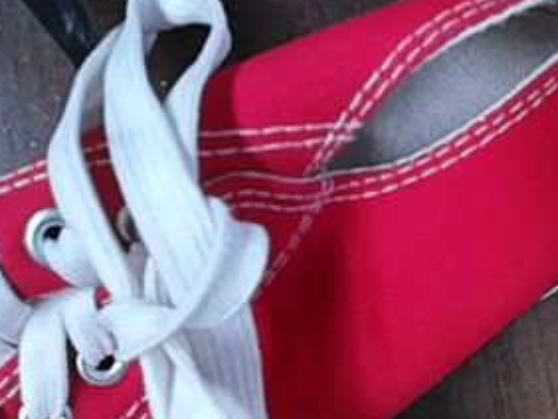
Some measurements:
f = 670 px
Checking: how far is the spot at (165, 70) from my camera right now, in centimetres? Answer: 16.4
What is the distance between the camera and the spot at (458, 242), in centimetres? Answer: 11.8
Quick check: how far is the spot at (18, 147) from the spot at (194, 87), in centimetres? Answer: 8.2
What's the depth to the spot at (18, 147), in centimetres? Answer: 16.0
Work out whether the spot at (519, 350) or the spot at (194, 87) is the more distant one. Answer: spot at (519, 350)
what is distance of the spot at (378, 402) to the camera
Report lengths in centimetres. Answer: 11.5
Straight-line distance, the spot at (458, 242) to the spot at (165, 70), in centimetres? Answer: 8.6
